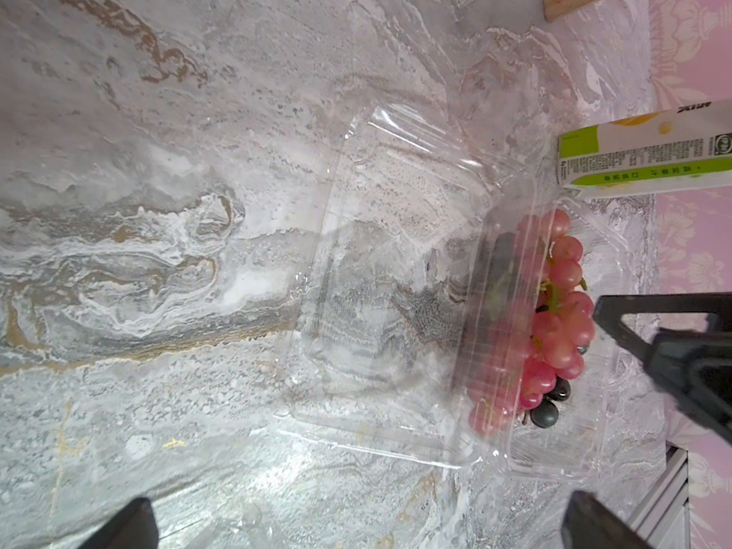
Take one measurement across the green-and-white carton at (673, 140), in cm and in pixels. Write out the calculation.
Real size ≈ 5.4 cm
Edge pixels: (668, 111), (682, 190)
Size in pixels = √((682 - 668)² + (190 - 111)²) = 80 px
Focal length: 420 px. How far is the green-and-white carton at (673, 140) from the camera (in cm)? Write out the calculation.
Depth = focal length · real size / size in pixels = 420 · 5.4 / 80 = 28.4 cm
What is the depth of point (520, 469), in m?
0.350
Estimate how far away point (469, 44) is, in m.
0.291
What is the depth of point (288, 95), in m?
0.212
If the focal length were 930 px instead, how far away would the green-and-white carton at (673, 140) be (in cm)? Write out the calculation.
Depth = focal length · real size / size in pixels = 930 · 5.4 / 80 = 62.8 cm
